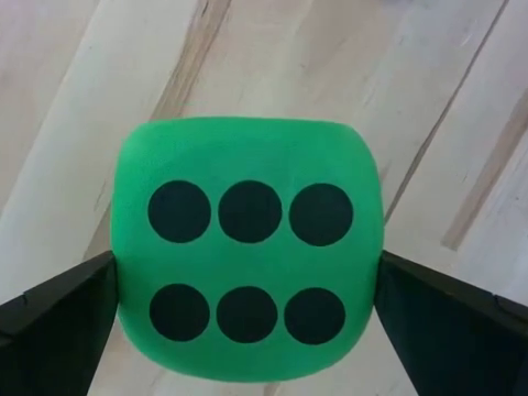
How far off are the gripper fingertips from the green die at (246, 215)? ~2.1 centimetres
